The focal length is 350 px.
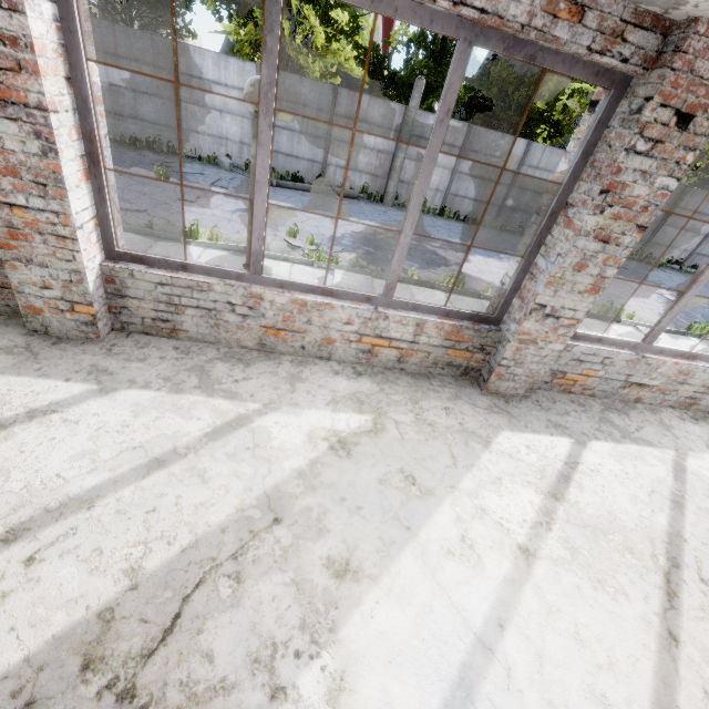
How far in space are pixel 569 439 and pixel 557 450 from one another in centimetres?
30

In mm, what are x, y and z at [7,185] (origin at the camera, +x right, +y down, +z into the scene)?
(-2449, -1191, 2500)

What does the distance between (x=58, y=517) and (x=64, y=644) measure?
686 mm

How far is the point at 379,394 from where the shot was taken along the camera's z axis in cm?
359

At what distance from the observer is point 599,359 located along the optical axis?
13.5ft

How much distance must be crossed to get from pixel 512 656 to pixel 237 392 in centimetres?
266

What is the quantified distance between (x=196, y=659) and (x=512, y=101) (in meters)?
22.1

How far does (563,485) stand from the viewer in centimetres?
316

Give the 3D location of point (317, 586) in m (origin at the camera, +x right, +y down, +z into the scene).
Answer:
(-0.22, 1.37, 2.09)

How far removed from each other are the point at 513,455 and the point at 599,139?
276 cm

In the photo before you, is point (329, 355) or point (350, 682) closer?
point (350, 682)

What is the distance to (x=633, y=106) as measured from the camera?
102 inches

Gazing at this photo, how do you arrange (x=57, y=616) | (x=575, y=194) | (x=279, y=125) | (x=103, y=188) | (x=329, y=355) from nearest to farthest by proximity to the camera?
1. (x=57, y=616)
2. (x=103, y=188)
3. (x=575, y=194)
4. (x=329, y=355)
5. (x=279, y=125)

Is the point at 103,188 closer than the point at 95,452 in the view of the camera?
No

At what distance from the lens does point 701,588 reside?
265 centimetres

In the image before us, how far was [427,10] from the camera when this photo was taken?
2.33m

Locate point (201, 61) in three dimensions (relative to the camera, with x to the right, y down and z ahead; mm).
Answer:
(-5819, -11113, 13445)

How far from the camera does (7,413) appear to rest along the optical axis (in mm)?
2525

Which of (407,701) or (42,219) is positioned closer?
(407,701)

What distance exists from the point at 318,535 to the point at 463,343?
2.45 m

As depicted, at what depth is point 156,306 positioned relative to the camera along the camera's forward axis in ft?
11.0

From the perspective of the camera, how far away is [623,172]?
2711 millimetres

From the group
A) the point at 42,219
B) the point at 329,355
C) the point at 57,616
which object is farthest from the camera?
the point at 329,355
